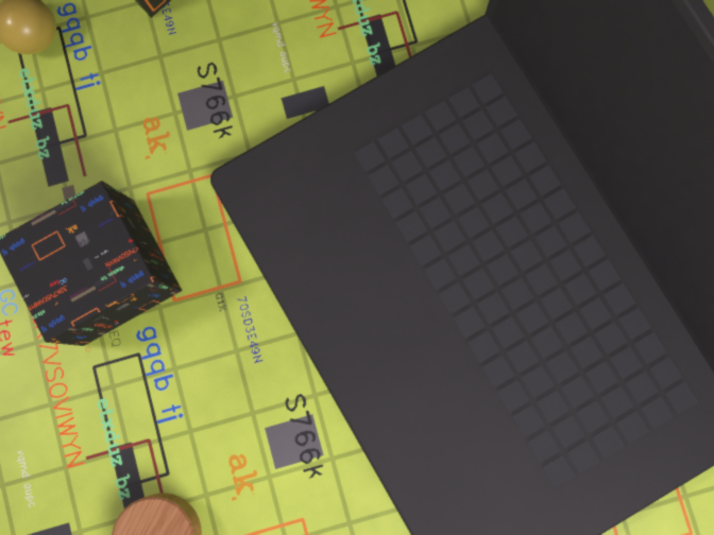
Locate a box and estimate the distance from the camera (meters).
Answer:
(87, 265), 0.550 meters

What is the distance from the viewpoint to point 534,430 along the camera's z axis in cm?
56.4

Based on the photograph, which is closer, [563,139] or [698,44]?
[698,44]

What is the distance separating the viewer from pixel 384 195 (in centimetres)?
59.3

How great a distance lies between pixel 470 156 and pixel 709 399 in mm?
228

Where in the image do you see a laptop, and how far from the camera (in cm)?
(563,268), 57.6 cm

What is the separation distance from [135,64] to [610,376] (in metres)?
0.400

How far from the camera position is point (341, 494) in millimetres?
581

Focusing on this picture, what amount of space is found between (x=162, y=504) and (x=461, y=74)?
0.353 meters

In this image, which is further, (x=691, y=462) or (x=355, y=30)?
(x=355, y=30)

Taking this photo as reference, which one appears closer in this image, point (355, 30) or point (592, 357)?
point (592, 357)

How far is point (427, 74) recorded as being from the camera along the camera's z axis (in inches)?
23.69

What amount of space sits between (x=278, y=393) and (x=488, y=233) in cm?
18.0

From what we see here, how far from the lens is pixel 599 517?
554mm

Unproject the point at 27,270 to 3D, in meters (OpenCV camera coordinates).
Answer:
(-0.206, 0.002, 0.553)

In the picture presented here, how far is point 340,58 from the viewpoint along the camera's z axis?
621mm

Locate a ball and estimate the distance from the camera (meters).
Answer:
(23, 26), 0.601 meters

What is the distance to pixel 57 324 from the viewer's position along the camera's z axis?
0.547 metres

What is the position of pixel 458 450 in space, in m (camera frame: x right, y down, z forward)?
(0.067, 0.121, 0.567)

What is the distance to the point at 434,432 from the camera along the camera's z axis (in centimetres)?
57.0
